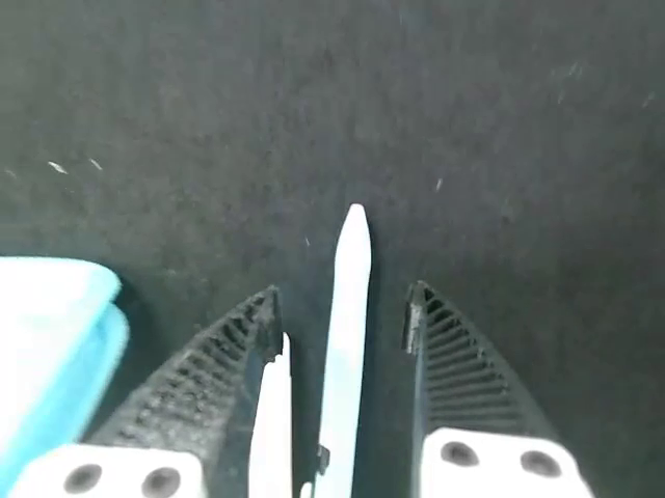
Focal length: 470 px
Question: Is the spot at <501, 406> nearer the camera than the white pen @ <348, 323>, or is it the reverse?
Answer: spot at <501, 406>

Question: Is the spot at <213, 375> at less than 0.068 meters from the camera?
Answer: no

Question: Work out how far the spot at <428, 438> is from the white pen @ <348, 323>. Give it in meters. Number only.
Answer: 0.071

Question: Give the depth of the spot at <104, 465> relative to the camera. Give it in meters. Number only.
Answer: 0.076

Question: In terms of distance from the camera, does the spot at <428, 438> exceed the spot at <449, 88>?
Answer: no

